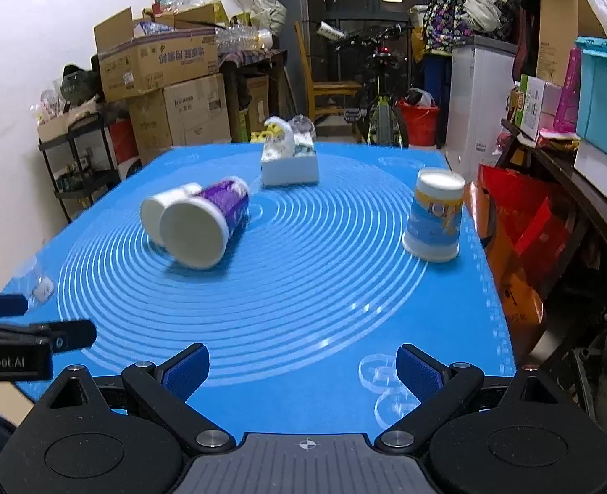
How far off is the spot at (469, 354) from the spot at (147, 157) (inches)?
~54.4in.
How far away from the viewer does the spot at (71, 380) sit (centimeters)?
~6.7cm.
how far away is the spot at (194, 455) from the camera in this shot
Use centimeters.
~5.1cm.
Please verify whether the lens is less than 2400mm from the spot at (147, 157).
Yes.
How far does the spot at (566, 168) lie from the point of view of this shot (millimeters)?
~584mm.
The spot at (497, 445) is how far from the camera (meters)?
~0.043m.
